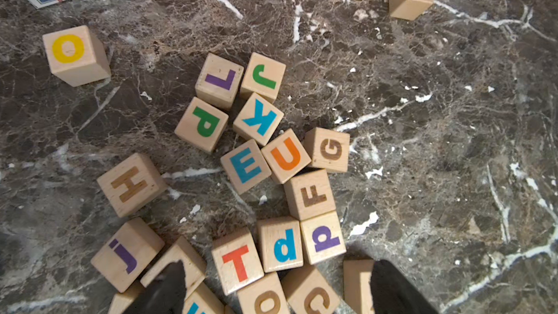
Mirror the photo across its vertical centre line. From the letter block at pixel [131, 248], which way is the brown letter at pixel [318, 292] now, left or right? Left
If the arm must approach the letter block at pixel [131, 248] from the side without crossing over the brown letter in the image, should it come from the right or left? Left
